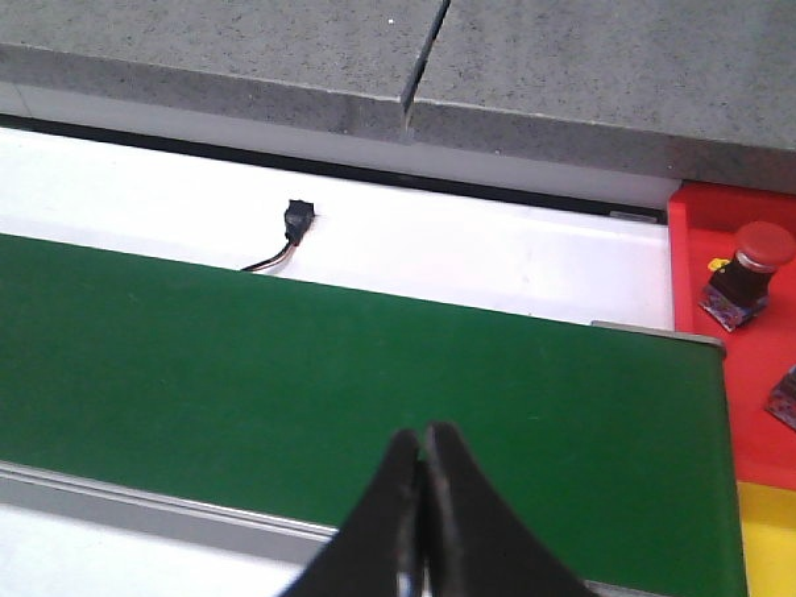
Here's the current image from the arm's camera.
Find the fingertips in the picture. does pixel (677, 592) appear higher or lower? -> lower
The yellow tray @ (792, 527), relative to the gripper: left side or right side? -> right
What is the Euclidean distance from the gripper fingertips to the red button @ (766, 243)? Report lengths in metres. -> 0.382
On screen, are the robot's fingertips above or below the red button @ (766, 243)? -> below
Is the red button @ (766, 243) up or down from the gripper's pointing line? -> down
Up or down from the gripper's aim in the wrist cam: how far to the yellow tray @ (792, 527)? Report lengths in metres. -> 0.185 down
